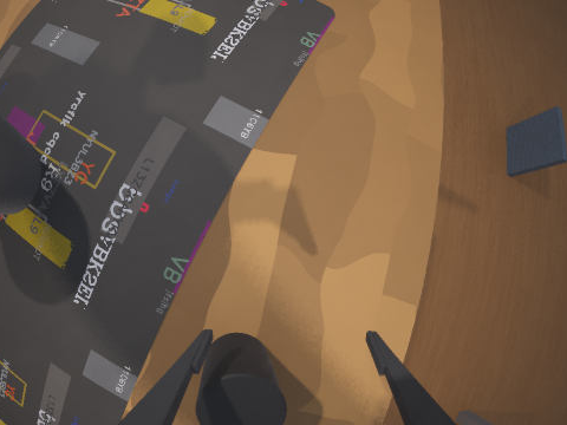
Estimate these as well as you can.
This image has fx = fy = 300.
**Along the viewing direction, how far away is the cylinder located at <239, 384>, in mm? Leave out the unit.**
115

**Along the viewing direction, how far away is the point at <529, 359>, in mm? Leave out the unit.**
1224

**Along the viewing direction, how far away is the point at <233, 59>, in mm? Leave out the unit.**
198

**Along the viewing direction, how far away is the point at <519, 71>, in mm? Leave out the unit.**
1438

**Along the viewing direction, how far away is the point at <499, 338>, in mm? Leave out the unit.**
1185

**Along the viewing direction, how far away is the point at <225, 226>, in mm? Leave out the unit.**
186

